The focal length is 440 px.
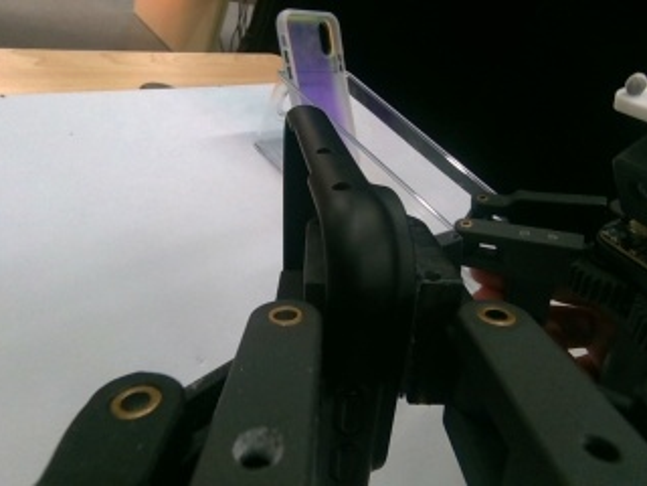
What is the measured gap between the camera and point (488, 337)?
0.07 metres

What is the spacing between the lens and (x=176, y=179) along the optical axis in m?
0.33

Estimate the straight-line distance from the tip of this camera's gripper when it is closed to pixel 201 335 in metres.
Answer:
0.17

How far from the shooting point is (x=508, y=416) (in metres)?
0.06

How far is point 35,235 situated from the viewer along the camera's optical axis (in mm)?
246

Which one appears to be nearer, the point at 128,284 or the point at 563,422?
the point at 563,422

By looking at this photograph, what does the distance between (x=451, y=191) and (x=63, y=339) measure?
33.5 centimetres

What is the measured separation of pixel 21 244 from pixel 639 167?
28.8 cm

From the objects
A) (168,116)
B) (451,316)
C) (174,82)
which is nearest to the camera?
(451,316)

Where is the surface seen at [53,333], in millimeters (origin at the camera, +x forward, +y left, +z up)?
(214, 134, -44)

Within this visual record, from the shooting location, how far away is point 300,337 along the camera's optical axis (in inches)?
2.75

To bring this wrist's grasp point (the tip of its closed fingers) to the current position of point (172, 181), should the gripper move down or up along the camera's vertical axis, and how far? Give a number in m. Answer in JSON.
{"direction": "up", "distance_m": 0.048}

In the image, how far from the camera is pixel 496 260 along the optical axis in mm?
182

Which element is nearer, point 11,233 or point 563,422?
point 563,422

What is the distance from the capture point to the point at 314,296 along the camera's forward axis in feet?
0.28

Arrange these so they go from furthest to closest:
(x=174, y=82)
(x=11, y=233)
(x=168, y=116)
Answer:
(x=174, y=82) → (x=168, y=116) → (x=11, y=233)

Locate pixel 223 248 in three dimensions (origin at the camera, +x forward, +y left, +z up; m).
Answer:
(0.302, 0.069, -0.003)

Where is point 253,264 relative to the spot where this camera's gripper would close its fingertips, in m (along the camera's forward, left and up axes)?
(0.191, 0.057, -0.013)

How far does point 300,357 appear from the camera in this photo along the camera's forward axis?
0.07m

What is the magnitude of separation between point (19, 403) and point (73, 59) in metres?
0.36

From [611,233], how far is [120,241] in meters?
0.26

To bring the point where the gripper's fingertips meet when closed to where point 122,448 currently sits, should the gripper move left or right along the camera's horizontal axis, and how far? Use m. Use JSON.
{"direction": "left", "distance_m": 0.032}

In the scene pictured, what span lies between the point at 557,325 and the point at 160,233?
0.23m

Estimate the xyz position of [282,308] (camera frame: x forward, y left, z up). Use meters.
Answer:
(0.077, 0.007, -0.012)

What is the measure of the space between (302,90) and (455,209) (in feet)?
0.57

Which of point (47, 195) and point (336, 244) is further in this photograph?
point (47, 195)

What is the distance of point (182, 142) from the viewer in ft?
1.20
